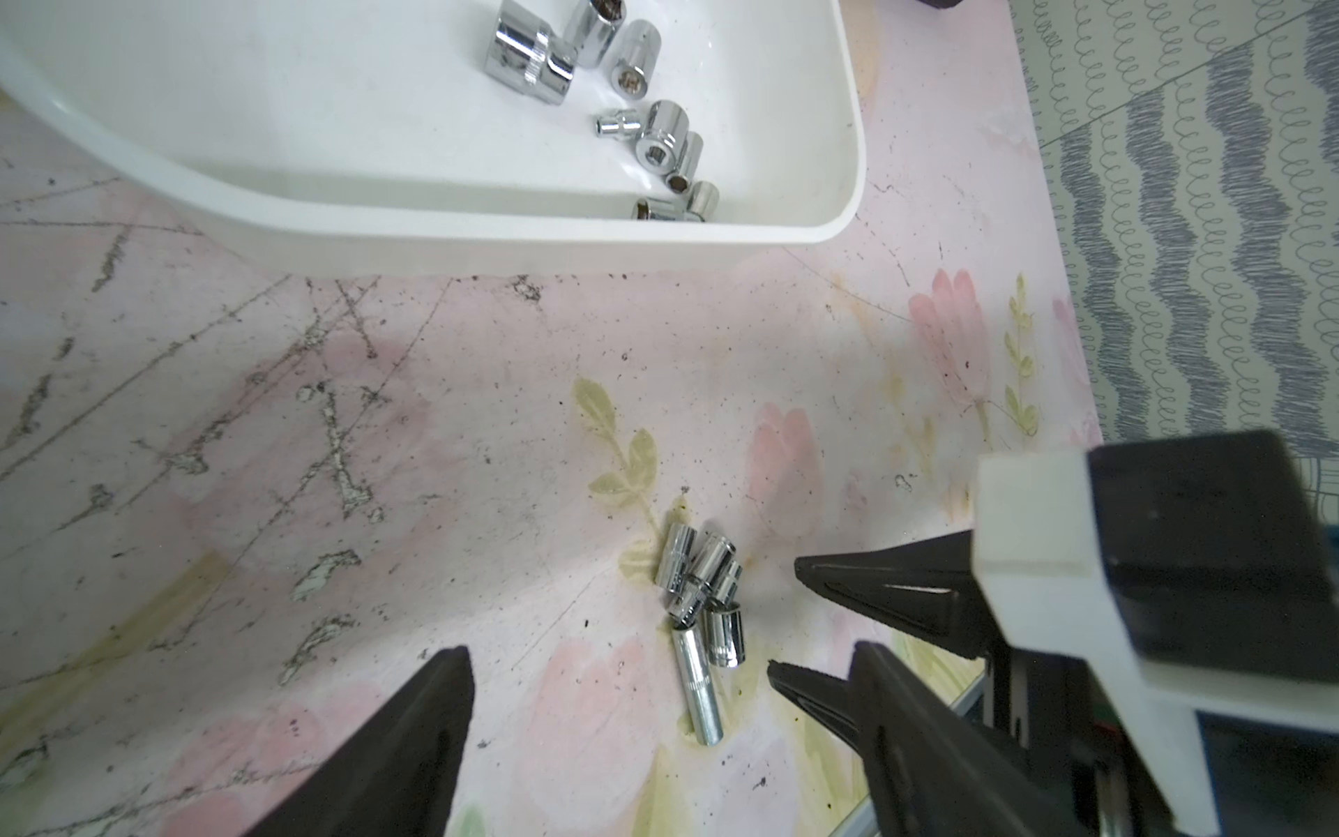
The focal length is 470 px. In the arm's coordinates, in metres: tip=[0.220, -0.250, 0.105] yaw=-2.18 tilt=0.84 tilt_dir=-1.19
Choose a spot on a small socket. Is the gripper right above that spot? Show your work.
Small socket: at (681, 178)
Going straight down, the gripper lands at: (532, 601)
Error right in the picture ~ 0.054 m
Error up in the picture ~ 0.171 m
Picture right, in the arm's axes = (cos(yaw), sin(yaw)) = (cos(-2.18), sin(-2.18)) = (-0.572, -0.820)
Picture up, in the arm's axes = (-sin(yaw), cos(yaw)) = (0.820, -0.572)
Move = error right * picture right + error up * picture up = 0.054 * (-0.572, -0.820) + 0.171 * (0.820, -0.572) = (0.109, -0.142) m
Target = tip + move = (0.220, -0.250) + (0.109, -0.142) = (0.329, -0.392) m
Length of the move = sqrt(0.109**2 + (-0.142)**2) = 0.179 m
Lined up (within 0.02 m)? 0.179 >= 0.02, so no
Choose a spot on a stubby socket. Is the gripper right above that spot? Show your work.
Stubby socket: at (532, 59)
Going straight down, the gripper lands at: (532, 601)
Error right in the picture ~ -0.017 m
Error up in the picture ~ 0.190 m
Picture right, in the arm's axes = (cos(yaw), sin(yaw)) = (cos(-2.18), sin(-2.18)) = (-0.572, -0.820)
Picture up, in the arm's axes = (-sin(yaw), cos(yaw)) = (0.820, -0.572)
Move = error right * picture right + error up * picture up = -0.017 * (-0.572, -0.820) + 0.190 * (0.820, -0.572) = (0.166, -0.095) m
Target = tip + move = (0.220, -0.250) + (0.166, -0.095) = (0.386, -0.345) m
Length of the move = sqrt(0.166**2 + (-0.095)**2) = 0.191 m
Lined up (within 0.02 m)? 0.191 >= 0.02, so no
